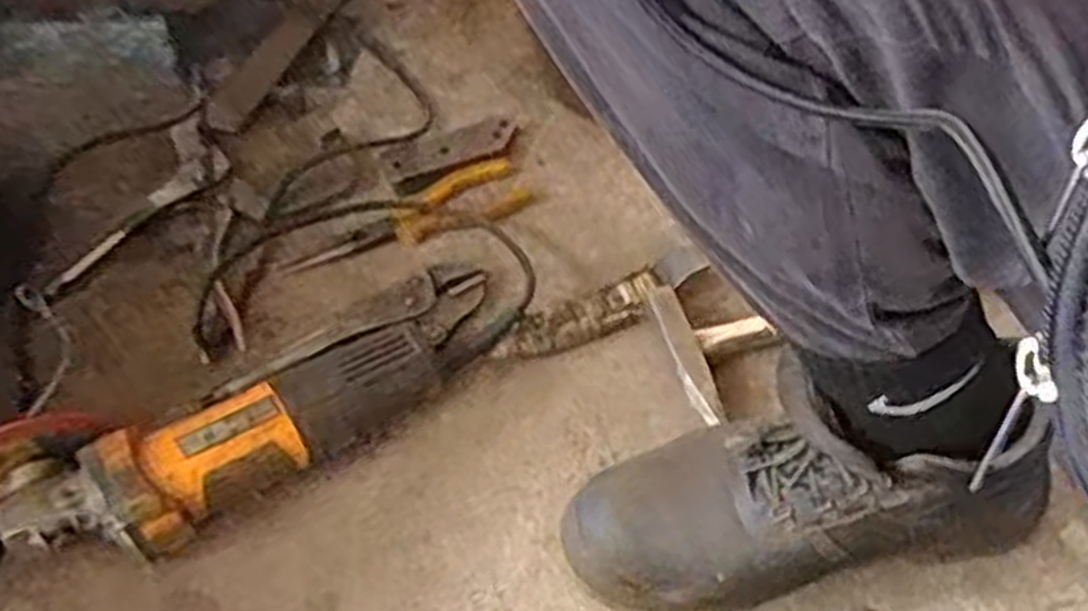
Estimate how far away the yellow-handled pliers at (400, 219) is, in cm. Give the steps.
Opposite edges: (284, 265), (530, 192)
Physical span across the line of sight ≈ 20.2 cm
Span in the image = sqrt((530 - 284)^2 + (265 - 192)^2) = 257 px
Focal length ≈ 990 px
Depth = focal length * physical span / span in the image = 990 * 20.2 / 257 = 77.8 cm
